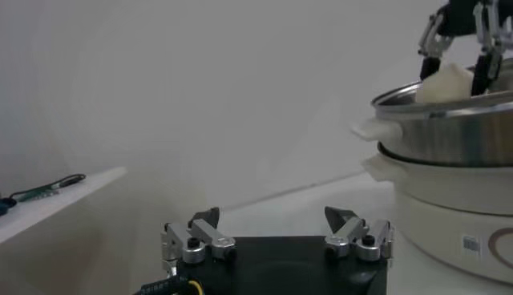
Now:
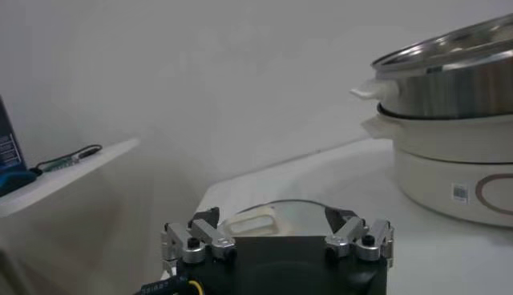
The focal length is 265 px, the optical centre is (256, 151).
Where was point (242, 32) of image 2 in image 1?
[238, 65]
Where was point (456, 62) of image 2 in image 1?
[460, 109]
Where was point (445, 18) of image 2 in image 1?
hidden
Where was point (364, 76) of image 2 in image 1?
[360, 111]
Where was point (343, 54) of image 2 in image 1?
[339, 89]
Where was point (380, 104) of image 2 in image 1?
[380, 143]
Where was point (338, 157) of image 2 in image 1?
[334, 193]
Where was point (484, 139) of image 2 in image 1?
[495, 189]
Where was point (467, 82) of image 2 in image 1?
[475, 129]
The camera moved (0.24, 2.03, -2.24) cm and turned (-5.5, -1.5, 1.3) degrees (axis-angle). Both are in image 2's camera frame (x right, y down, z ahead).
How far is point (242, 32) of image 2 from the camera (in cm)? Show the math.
Match in image 1: (238, 65)
Lens distortion: small
With the camera's turn undone = (238, 65) rotated by (5.5, 1.5, -1.3) degrees = (242, 36)
Shift in y = 36 - 32 = 4 px, too small to triangulate
Depth by eye ≈ 66.7 cm
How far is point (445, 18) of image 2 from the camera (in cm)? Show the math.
Match in image 1: hidden, so can't triangulate
Depth by eye ≈ 62.6 cm
